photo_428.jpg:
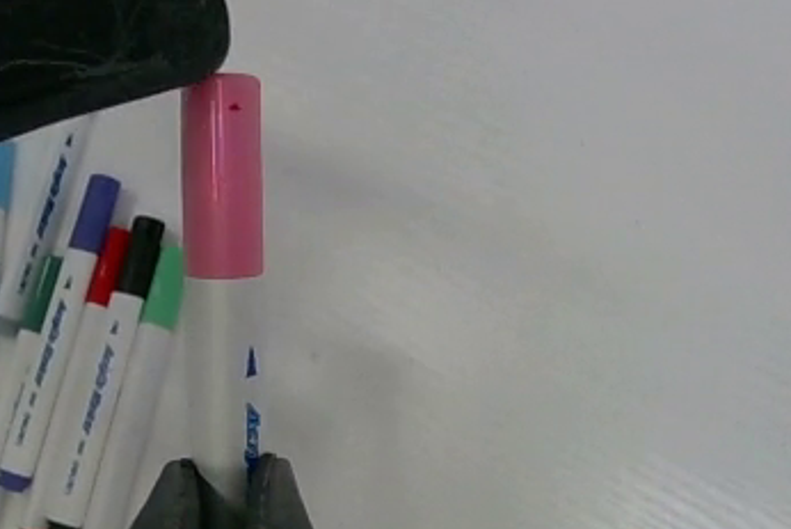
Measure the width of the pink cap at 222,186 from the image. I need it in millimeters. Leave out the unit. 12
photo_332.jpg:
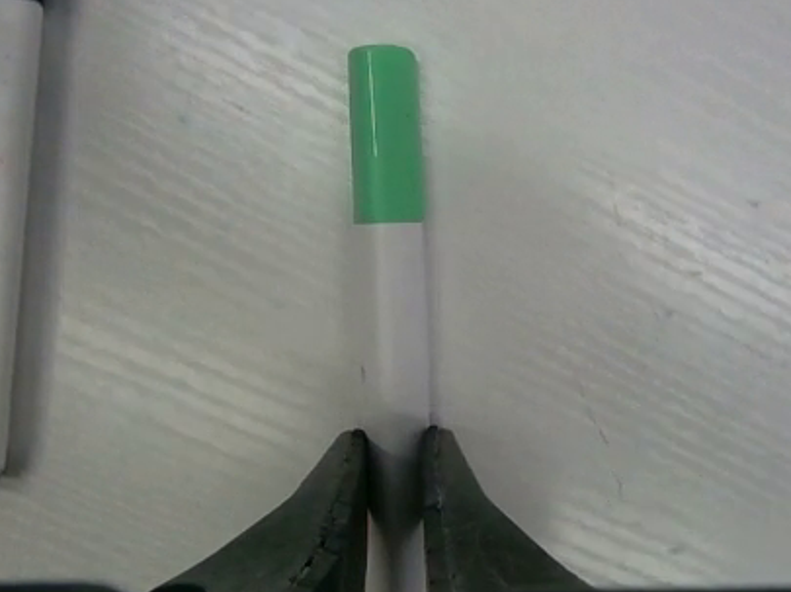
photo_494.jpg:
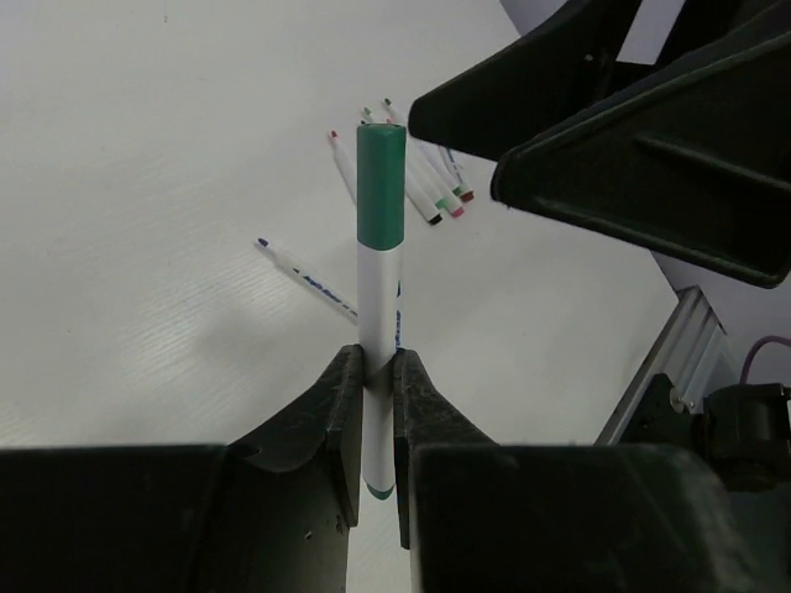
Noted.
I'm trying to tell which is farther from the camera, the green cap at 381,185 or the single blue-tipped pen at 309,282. single blue-tipped pen
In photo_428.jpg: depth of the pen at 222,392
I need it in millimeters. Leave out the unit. 135
